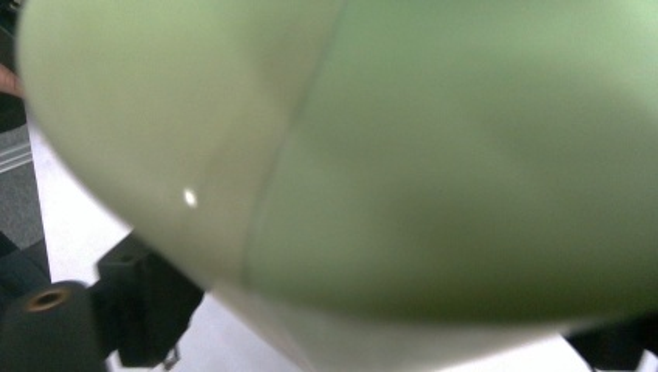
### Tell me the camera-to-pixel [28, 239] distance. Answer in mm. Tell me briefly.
About 966 millimeters.

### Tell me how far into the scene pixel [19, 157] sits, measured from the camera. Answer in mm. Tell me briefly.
Looks like 1133 millimeters.

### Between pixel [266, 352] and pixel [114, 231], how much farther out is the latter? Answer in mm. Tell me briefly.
Just about 41 millimeters.

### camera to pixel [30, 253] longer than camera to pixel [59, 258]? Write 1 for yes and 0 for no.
1

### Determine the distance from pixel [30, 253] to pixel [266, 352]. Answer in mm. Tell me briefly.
~262 millimeters

